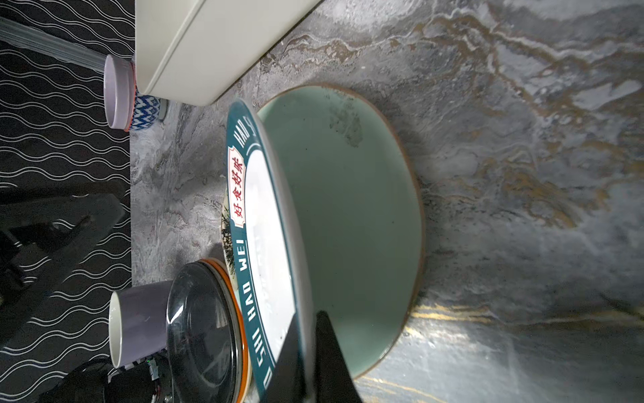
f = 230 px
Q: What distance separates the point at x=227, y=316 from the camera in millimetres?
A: about 214 millimetres
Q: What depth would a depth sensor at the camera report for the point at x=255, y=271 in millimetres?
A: about 176 millimetres
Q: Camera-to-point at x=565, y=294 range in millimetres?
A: about 93 millimetres
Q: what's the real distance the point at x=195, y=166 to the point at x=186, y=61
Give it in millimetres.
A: about 159 millimetres
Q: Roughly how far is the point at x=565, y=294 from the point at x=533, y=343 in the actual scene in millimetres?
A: about 25 millimetres
